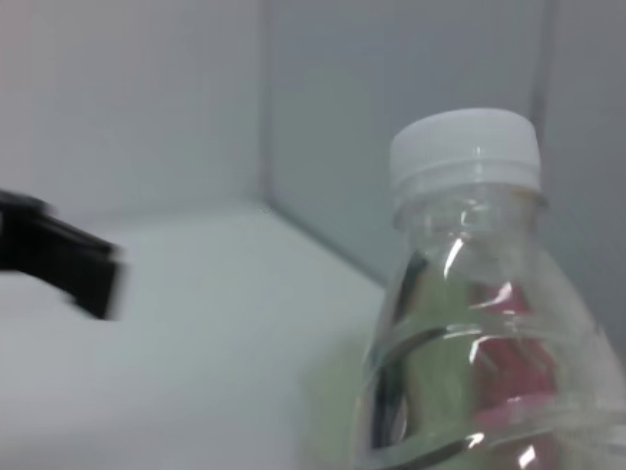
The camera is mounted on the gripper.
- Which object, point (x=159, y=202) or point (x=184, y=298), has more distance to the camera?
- Point (x=159, y=202).
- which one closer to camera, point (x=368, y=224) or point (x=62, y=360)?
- Point (x=62, y=360).
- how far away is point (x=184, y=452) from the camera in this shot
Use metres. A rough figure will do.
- 0.54 meters.
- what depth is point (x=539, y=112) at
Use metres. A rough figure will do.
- 0.58 meters.
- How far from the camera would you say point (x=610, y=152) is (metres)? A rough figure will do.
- 0.53 meters.
